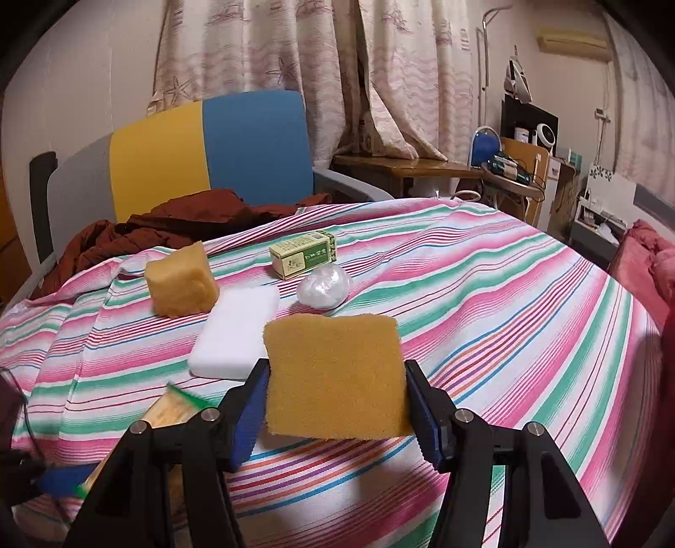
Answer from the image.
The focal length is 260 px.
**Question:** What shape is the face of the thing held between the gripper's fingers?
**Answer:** It is a rectangle with slightly rounded corners.

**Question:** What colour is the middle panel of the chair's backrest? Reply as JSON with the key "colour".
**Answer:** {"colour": "yellow"}

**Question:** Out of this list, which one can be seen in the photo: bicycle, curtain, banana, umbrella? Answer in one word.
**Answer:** Curtain

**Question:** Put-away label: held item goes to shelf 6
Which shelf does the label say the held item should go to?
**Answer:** The label says it should go to shelf 6.

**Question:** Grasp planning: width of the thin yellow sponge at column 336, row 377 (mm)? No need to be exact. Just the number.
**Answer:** 57

